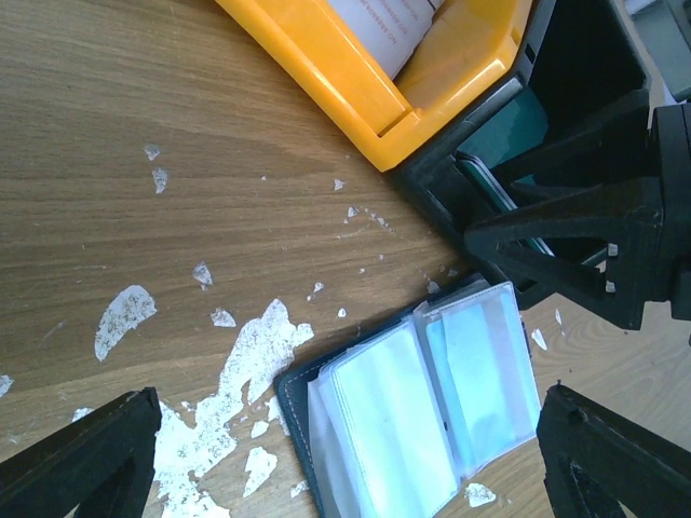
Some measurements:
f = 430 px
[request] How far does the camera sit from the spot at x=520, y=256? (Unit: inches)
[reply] approx. 7.6 inches
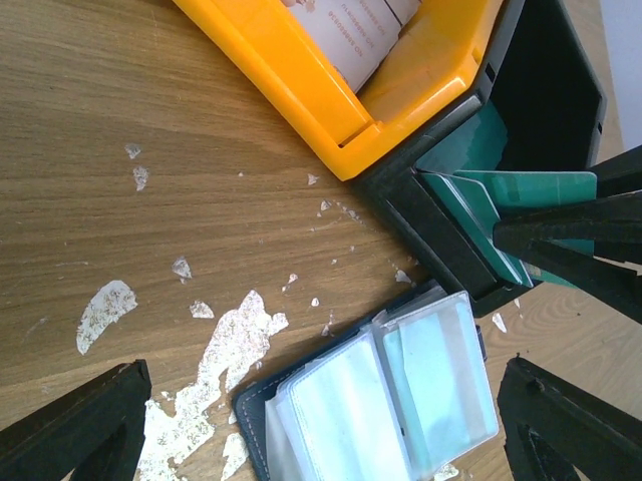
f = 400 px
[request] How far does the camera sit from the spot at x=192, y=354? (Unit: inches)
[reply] approx. 6.2 inches
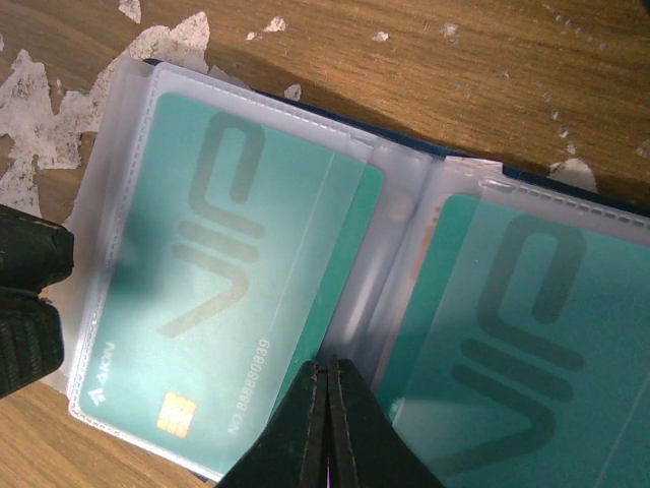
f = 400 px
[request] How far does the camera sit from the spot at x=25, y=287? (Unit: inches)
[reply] approx. 3.7 inches
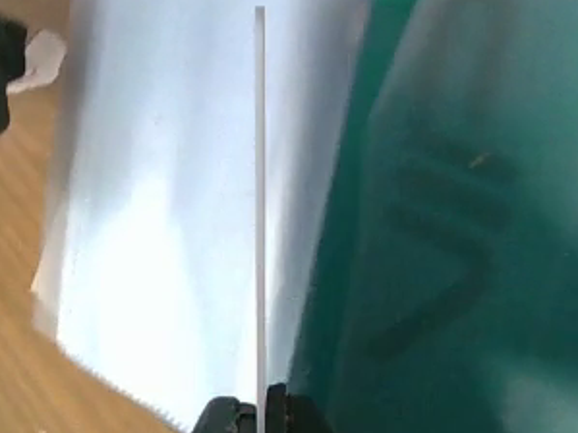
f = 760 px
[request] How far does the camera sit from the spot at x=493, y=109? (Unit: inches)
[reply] approx. 3.8 inches
